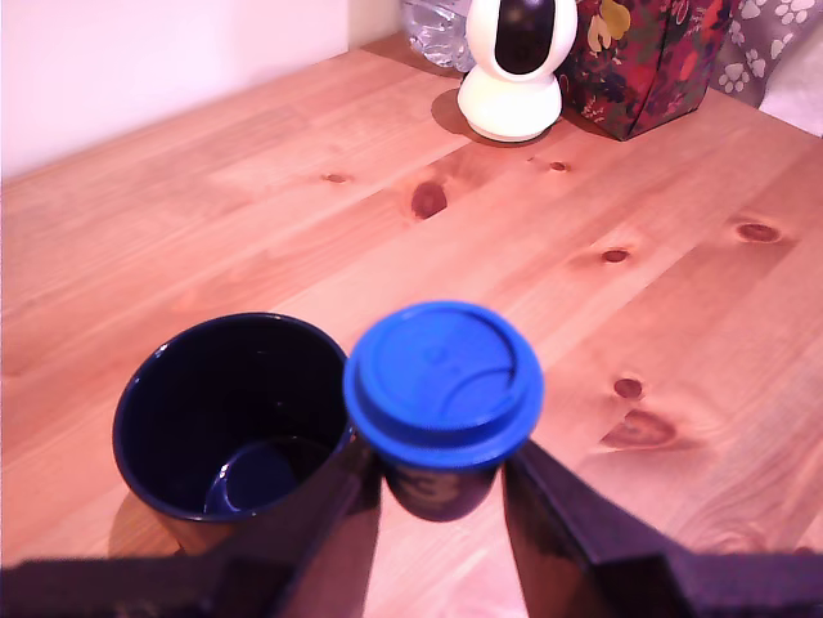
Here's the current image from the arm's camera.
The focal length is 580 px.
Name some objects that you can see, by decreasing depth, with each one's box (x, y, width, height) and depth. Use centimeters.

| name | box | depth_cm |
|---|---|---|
| clear plastic bottle | [401, 0, 74, 72] | 53.0 |
| white security camera | [458, 0, 119, 142] | 44.4 |
| floral box | [557, 0, 175, 139] | 43.8 |
| dark blue mug | [113, 313, 239, 239] | 25.5 |

